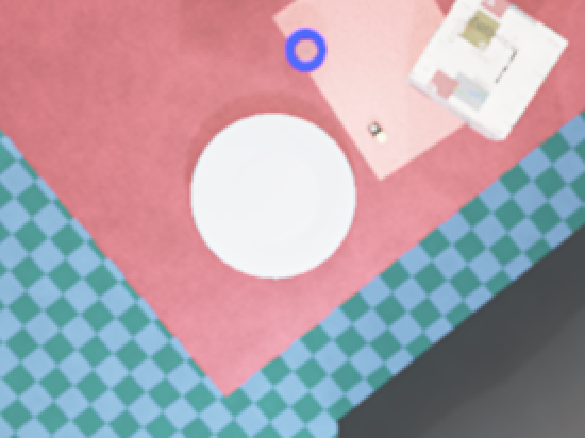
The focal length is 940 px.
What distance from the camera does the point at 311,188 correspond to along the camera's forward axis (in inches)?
54.95

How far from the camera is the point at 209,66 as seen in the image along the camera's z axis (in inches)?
54.97

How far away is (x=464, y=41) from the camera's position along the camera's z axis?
129.6cm

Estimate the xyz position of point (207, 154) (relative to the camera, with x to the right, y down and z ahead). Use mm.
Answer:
(-122, -94, 1381)

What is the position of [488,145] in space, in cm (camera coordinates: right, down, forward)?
(29.2, -10.9, 138.9)

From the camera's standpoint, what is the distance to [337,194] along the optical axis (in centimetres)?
138.6

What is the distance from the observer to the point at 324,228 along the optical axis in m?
1.391

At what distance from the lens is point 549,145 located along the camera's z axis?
84.59 inches

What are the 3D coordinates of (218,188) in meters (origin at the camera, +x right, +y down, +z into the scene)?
(-0.108, -0.045, 1.395)

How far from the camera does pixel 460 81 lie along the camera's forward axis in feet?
4.262

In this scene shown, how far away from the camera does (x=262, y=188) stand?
55.03 inches

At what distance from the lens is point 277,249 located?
1.397 m
